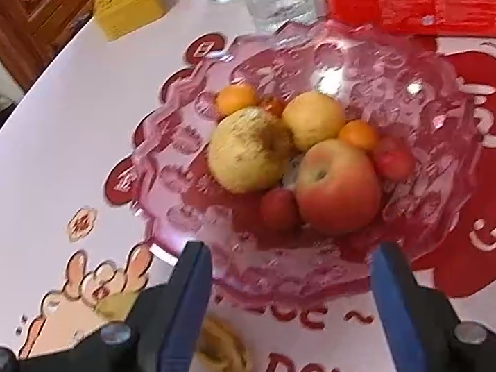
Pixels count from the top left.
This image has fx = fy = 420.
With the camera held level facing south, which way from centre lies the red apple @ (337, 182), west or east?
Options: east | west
west
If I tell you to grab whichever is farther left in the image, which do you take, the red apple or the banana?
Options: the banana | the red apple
the banana
